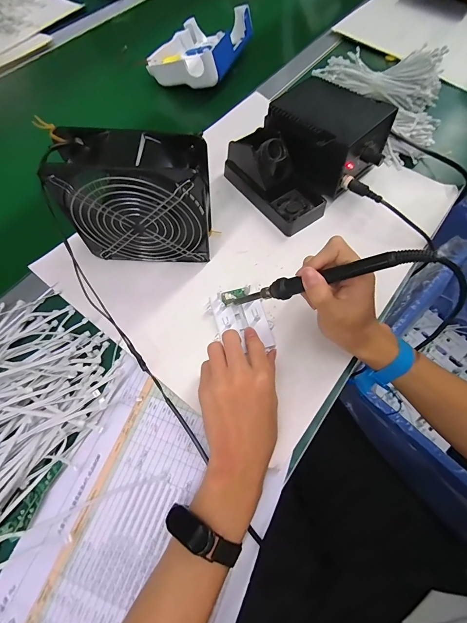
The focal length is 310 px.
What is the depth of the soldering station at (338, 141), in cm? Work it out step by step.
Edge pixels: (268, 107), (382, 150)
True span: about 17.8 cm
Apparent span = sqrt((382 - 268)^2 + (150 - 107)^2) = 122 px
Distance = focal length * true span / apparent span = 310 * 17.8 / 122 = 45.2 cm
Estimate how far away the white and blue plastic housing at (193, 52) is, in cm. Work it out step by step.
Edge pixels: (163, 86), (248, 5)
True span: about 21.3 cm
Apparent span = sqrt((248 - 163)^2 + (86 - 5)^2) = 117 px
Distance = focal length * true span / apparent span = 310 * 21.3 / 117 = 56.4 cm
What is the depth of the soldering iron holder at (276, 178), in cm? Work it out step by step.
Edge pixels: (239, 139), (302, 229)
True span: about 15.5 cm
Apparent span = sqrt((302 - 239)^2 + (229 - 139)^2) = 110 px
Distance = focal length * true span / apparent span = 310 * 15.5 / 110 = 43.7 cm
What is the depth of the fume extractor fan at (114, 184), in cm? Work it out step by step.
Edge pixels: (38, 176), (208, 176)
True span: about 19.2 cm
Apparent span = 208 - 38 = 170 px
Distance = focal length * true span / apparent span = 310 * 19.2 / 170 = 35.0 cm
